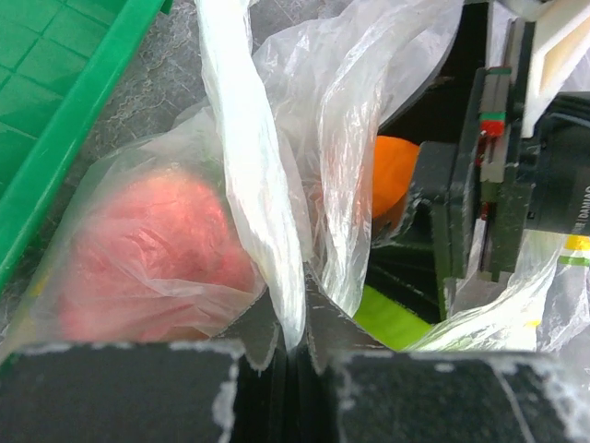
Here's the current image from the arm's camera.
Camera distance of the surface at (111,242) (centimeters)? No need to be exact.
I'd say 16 centimeters.
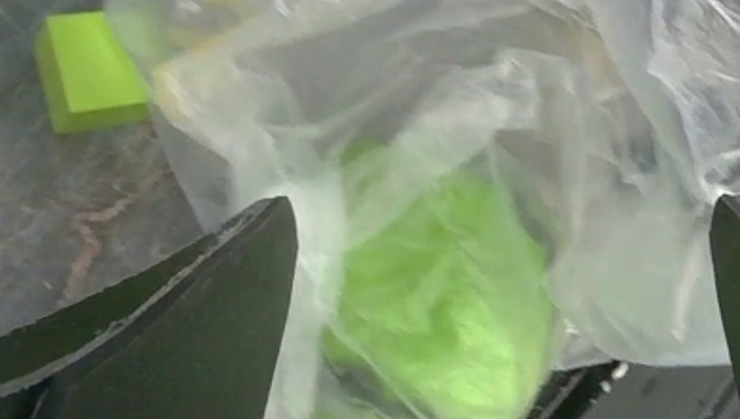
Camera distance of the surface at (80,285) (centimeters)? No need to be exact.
I'd say 23 centimeters.
